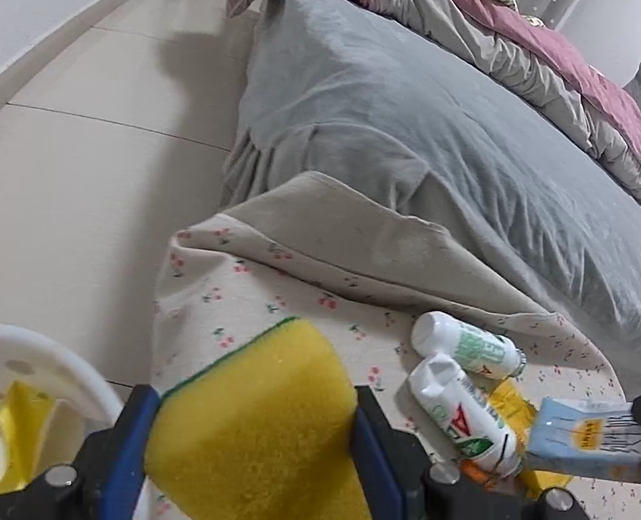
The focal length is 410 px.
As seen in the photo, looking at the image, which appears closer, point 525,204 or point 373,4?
point 525,204

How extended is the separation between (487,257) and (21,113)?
941mm

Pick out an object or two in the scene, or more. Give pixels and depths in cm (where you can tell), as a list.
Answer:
- yellow sponge [260,461]: 10.0 cm
- grey blanket [436,139]: 28.6 cm
- small orange scrap [476,471]

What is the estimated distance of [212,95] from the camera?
1.057m

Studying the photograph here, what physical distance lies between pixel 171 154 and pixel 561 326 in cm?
77.7

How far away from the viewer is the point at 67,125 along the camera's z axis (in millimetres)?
745

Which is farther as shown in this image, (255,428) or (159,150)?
(159,150)

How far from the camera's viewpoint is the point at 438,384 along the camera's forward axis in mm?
275

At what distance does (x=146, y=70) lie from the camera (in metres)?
1.020

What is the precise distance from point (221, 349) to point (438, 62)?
2.301 ft

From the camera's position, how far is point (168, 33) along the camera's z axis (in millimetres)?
1251

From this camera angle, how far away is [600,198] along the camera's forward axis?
2.223ft

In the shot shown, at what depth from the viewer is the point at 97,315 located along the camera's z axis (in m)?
0.531

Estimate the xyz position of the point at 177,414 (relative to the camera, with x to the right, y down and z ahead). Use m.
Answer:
(-0.037, 0.041, 0.100)

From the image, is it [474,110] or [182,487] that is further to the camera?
[474,110]

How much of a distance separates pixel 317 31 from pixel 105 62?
2.808 feet

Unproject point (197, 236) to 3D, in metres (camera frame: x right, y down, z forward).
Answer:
(-0.090, -0.018, 0.296)

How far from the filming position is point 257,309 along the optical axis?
0.888ft
